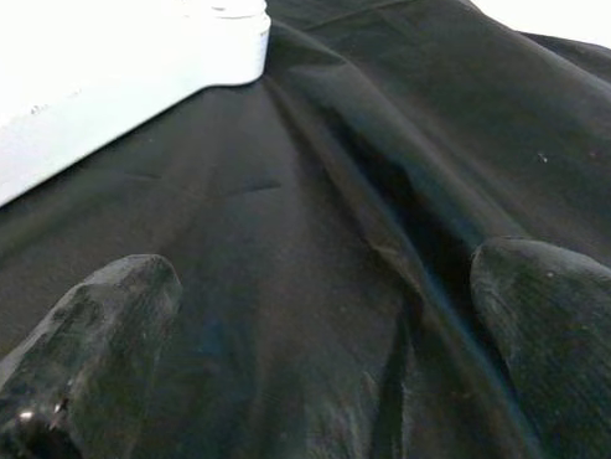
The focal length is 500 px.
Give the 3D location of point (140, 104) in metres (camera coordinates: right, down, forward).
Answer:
(-0.083, -0.062, 0.245)

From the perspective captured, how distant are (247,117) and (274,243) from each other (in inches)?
4.03

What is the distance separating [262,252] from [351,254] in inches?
1.38

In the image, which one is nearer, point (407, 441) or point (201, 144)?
point (407, 441)

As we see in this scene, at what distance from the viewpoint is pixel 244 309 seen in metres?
0.168

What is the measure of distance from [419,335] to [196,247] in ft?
0.283

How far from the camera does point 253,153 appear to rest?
24.3 centimetres

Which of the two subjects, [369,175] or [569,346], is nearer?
[569,346]

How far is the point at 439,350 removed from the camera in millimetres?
165

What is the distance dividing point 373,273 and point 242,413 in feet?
0.249

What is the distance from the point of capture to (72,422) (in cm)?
6.0

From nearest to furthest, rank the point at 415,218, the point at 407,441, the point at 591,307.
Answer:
the point at 591,307 → the point at 407,441 → the point at 415,218

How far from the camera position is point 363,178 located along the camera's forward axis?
0.771 ft

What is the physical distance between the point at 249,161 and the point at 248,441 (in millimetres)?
136

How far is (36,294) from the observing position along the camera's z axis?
0.161m

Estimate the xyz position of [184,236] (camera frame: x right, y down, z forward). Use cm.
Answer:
(-4.7, 0.3, 19.3)

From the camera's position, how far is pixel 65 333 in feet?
0.218

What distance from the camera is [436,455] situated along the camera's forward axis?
140 millimetres

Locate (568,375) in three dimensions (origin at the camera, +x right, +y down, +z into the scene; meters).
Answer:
(0.037, 0.021, 0.074)

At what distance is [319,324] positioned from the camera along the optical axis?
169 millimetres

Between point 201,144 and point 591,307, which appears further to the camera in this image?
point 201,144

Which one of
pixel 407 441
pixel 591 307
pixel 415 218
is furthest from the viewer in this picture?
pixel 415 218

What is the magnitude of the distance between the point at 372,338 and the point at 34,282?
11.4 centimetres
